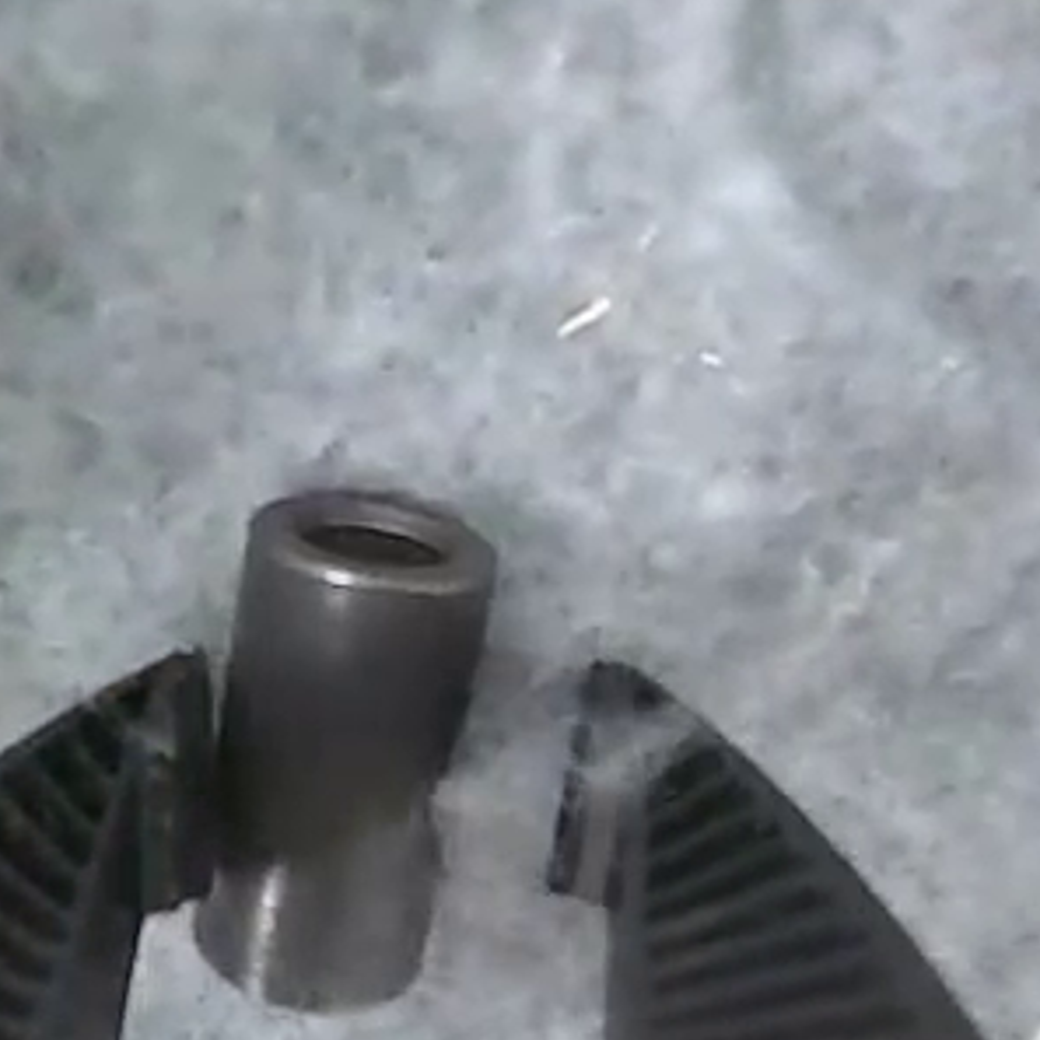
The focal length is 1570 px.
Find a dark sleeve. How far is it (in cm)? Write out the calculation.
Location: (344, 649)
Endpoints: (284, 1005), (385, 493)
Span in the image = sqrt((385 - 284)^2 + (1005 - 493)^2) = 522 px
Physical span ≈ 4.0 cm
Depth = focal length * physical span / span in the image = 1570 * 4.0 / 522 = 12.0 cm
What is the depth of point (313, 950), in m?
0.118
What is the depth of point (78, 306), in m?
0.123
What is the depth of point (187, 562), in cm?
12.8
